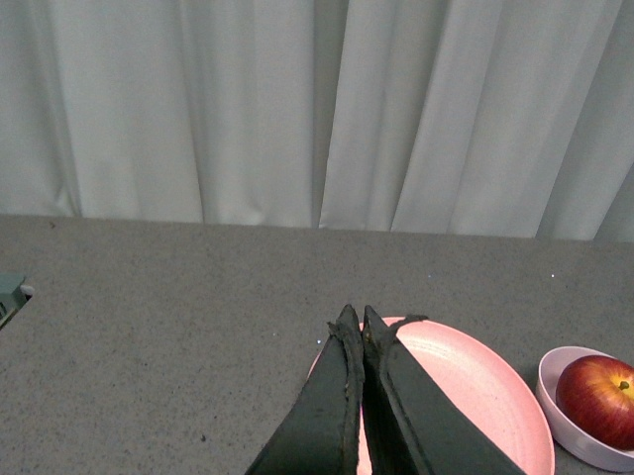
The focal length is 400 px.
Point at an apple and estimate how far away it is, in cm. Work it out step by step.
Position in the image: (595, 385)
Edge pixels: (594, 355), (594, 437)
Size in pixels = 437 - 355 = 82 px
Real size ≈ 7.3 cm
Depth = focal length × real size / size in pixels = 400 × 7.3 / 82 = 35.6 cm
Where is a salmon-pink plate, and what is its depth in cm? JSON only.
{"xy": [478, 381], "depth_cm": 42.0}
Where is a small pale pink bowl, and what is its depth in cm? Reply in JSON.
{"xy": [597, 454], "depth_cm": 34.2}
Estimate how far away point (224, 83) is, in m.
0.565
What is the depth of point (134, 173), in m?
0.633
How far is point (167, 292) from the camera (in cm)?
52.7
